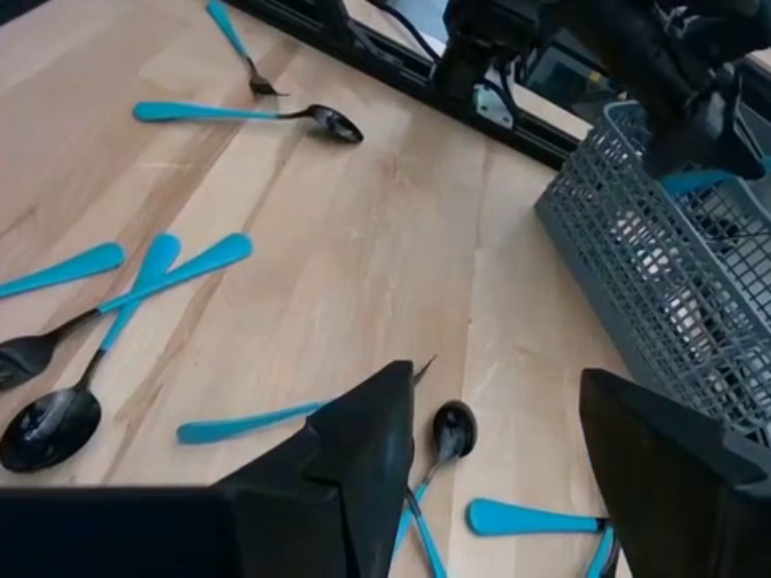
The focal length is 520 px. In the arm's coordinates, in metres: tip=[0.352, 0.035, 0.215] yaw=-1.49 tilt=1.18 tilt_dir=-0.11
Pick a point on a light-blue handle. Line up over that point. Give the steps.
Light-blue handle: pixel (105, 256)
Where the gripper would land: below the picture
Error right in the picture ≈ -0.157 m
Error up in the picture ≈ 0.179 m
Picture right, in the arm's axes = (cos(yaw), sin(yaw)) = (cos(-1.49), sin(-1.49)) = (0.081, -0.997)
Picture up, in the arm's axes = (-sin(yaw), cos(yaw)) = (0.997, 0.081)
Move = error right × picture right + error up × picture up = -0.157 × (0.081, -0.997) + 0.179 × (0.997, 0.081) = (0.166, 0.171) m
Target = tip + move = (0.352, 0.035) + (0.166, 0.171) = (0.518, 0.206) m
Distance to move = √(0.166² + 0.171²) = 0.238 m
Lined up to begin with (within 0.02 m)? 0.238 ≥ 0.02, so no
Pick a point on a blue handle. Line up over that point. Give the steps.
Blue handle: pixel (233, 248)
Where the gripper would land: below the picture
Error right in the picture ≈ -0.090 m
Error up in the picture ≈ 0.220 m
Picture right, in the arm's axes = (cos(yaw), sin(yaw)) = (cos(-1.49), sin(-1.49)) = (0.081, -0.997)
Picture up, in the arm's axes = (-sin(yaw), cos(yaw)) = (0.997, 0.081)
Move = error right × picture right + error up × picture up = -0.090 × (0.081, -0.997) + 0.220 × (0.997, 0.081) = (0.212, 0.108) m
Target = tip + move = (0.352, 0.035) + (0.212, 0.108) = (0.564, 0.143) m
Distance to move = √(0.212² + 0.108²) = 0.238 m
Lined up to begin with (within 0.02 m)? 0.238 ≥ 0.02, so no
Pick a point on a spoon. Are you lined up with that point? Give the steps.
Spoon: pixel (151, 111)
Where the gripper would land: below the picture
Error right in the picture ≈ -0.186 m
Error up in the picture ≈ 0.327 m
Picture right, in the arm's axes = (cos(yaw), sin(yaw)) = (cos(-1.49), sin(-1.49)) = (0.081, -0.997)
Picture up, in the arm's axes = (-sin(yaw), cos(yaw)) = (0.997, 0.081)
Move = error right × picture right + error up × picture up = -0.186 × (0.081, -0.997) + 0.327 × (0.997, 0.081) = (0.311, 0.212) m
Target = tip + move = (0.352, 0.035) + (0.311, 0.212) = (0.663, 0.247) m
Distance to move = √(0.311² + 0.212²) = 0.376 m
Lined up (within 0.02 m)? 0.376 ≥ 0.02, so no
